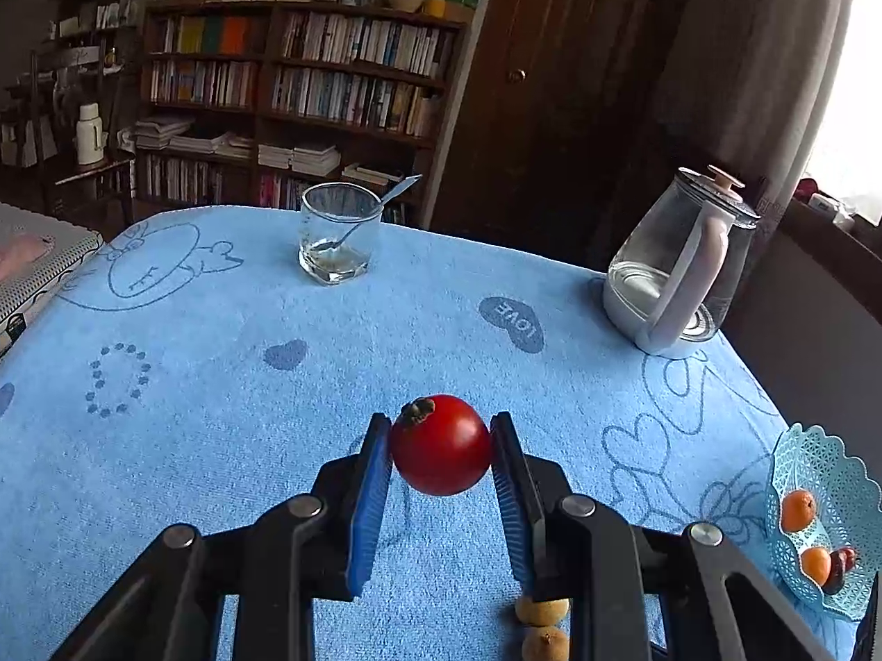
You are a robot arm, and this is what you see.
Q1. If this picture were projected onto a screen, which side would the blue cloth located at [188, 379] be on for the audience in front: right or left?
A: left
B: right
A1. A

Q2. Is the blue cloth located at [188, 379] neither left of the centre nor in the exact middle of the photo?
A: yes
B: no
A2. B

